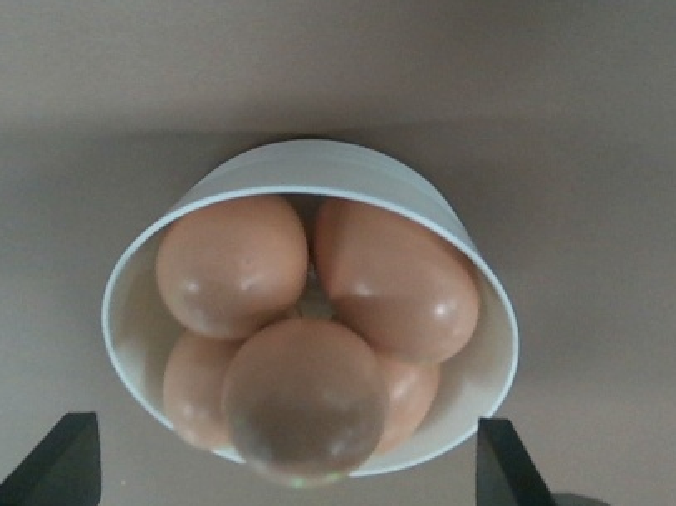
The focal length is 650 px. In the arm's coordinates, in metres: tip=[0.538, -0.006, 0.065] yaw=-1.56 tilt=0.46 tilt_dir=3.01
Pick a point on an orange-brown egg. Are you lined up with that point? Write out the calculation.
Orange-brown egg: at (304, 395)
Where the gripper would land: (294, 433)
Offset right in the picture ≈ 0.003 m
Offset up in the picture ≈ 0.008 m
Picture right, in the arm's axes = (cos(yaw), sin(yaw)) = (cos(-1.56), sin(-1.56)) = (0.011, -1.000)
Picture up, in the arm's axes = (-sin(yaw), cos(yaw)) = (1.000, 0.011)
Move = offset right × picture right + offset up × picture up = 0.003 × (0.011, -1.000) + 0.008 × (1.000, 0.011) = (0.008, -0.003) m
Target = tip + move = (0.538, -0.006) + (0.008, -0.003) = (0.546, -0.009) m
Distance to move = √(0.008² + (-0.003)²) = 0.009 m
Lined up (within 0.02 m)? 0.009 < 0.02, so yes
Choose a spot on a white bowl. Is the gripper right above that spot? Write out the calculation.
White bowl: at (323, 168)
Where the gripper would land: (294, 433)
Offset right in the picture ≈ 0.006 m
Offset up in the picture ≈ 0.051 m
Picture right, in the arm's axes = (cos(yaw), sin(yaw)) = (cos(-1.56), sin(-1.56)) = (0.011, -1.000)
Picture up, in the arm's axes = (-sin(yaw), cos(yaw)) = (1.000, 0.011)
Move = offset right × picture right + offset up × picture up = 0.006 × (0.011, -1.000) + 0.051 × (1.000, 0.011) = (0.051, -0.005) m
Target = tip + move = (0.538, -0.006) + (0.051, -0.005) = (0.589, -0.011) m
Distance to move = √(0.051² + (-0.005)²) = 0.051 m
Lined up (within 0.02 m)? 0.051 ≥ 0.02, so no
